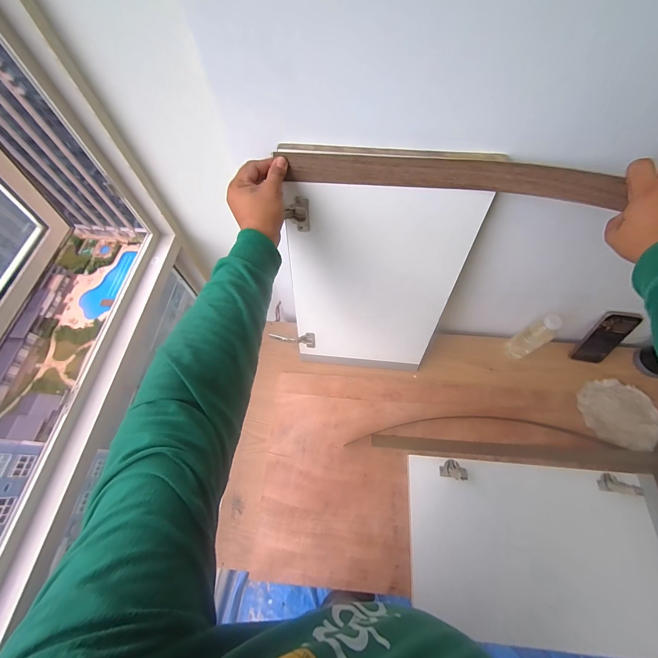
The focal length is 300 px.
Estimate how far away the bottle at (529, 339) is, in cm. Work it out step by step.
Endpoints: (505, 355), (561, 319)
Actual span ≈ 16.8 cm
Span in the image = √((561 − 505)² + (355 − 319)²) = 67 px
Distance from the camera = focal length × actual span / span in the image = 300 × 16.8 / 67 = 75.2 cm
